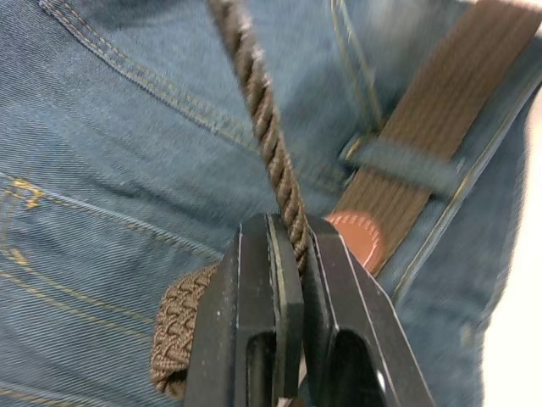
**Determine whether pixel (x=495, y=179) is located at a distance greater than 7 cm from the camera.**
Yep.

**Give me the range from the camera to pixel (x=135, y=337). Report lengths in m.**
0.138 m.

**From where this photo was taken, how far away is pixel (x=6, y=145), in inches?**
6.8 in.

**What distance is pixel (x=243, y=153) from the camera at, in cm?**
16.8 cm.

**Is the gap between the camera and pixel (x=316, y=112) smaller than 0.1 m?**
Nope.

